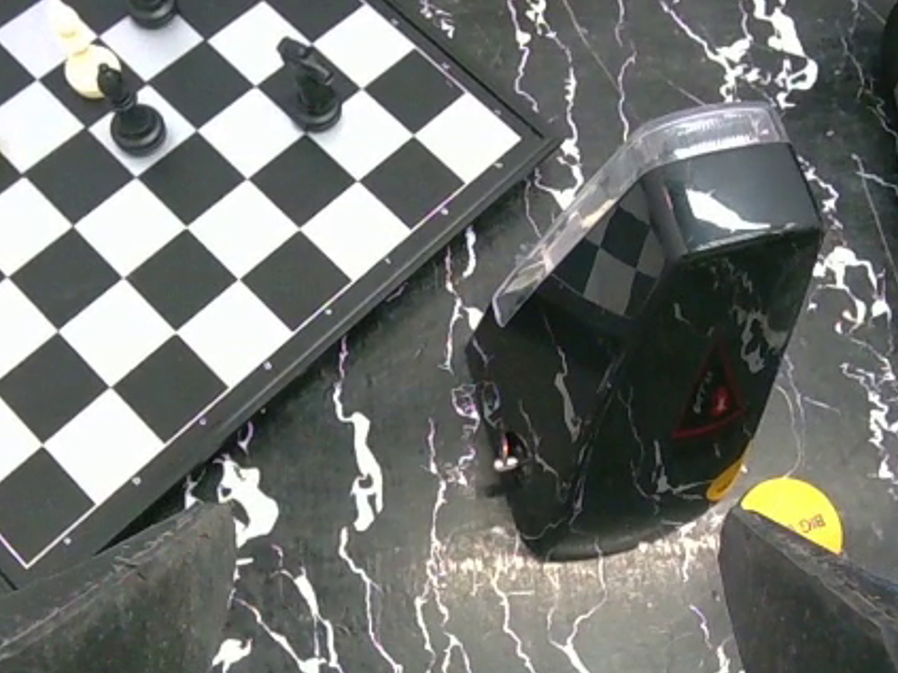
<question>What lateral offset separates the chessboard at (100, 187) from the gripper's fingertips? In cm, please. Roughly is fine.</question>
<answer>left: 17 centimeters</answer>
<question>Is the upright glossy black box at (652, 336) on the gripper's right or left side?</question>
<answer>right</answer>
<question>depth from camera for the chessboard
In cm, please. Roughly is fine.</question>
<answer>37 centimeters</answer>
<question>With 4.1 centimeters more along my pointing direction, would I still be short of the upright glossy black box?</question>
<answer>yes</answer>
